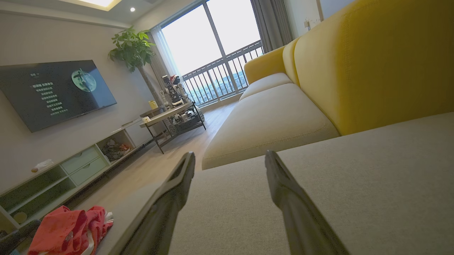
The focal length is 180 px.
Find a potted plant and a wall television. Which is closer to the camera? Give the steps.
Potted plant: pixel (132, 46), depth: about 276.3 cm
Wall television: pixel (53, 92), depth: about 186.4 cm
Compare the depths: 186.4 < 276.3
Answer: wall television
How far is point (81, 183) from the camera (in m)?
1.739
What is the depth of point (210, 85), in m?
3.624
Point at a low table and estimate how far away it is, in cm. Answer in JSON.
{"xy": [170, 113], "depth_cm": 205.4}
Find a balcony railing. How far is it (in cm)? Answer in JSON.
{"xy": [223, 78], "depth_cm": 350.2}
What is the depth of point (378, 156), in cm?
31.0
